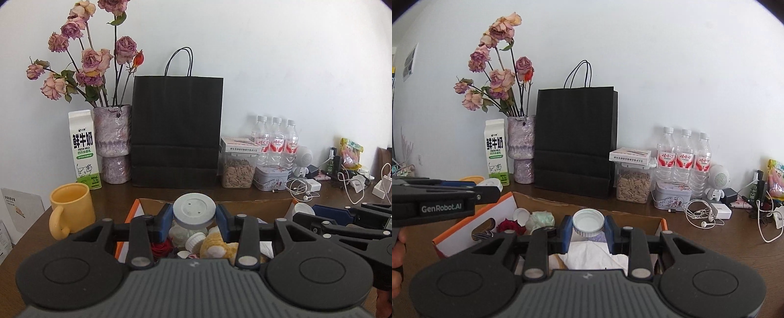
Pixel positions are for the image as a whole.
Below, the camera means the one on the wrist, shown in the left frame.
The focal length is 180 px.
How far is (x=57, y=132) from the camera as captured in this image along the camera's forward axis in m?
0.571

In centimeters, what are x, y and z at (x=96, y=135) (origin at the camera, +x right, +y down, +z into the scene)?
(-29.1, -8.2, 47.9)

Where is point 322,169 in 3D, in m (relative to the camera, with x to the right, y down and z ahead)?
(0.574, 0.028, 0.681)

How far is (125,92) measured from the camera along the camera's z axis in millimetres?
535

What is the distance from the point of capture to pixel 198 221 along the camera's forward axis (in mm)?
137

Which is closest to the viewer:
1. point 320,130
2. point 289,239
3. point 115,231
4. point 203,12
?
point 289,239

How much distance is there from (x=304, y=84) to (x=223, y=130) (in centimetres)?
39.1

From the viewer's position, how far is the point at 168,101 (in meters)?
0.481

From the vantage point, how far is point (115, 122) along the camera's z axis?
470mm

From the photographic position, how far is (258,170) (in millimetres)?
565

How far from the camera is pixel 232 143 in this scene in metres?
0.477

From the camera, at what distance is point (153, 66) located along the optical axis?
533 mm

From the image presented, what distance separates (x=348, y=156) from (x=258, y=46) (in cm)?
64.4

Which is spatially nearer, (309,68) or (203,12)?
(203,12)

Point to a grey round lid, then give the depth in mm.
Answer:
(194, 212), 144 mm

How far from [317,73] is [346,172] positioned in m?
0.453

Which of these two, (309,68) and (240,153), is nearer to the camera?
(240,153)

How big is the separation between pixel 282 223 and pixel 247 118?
572mm
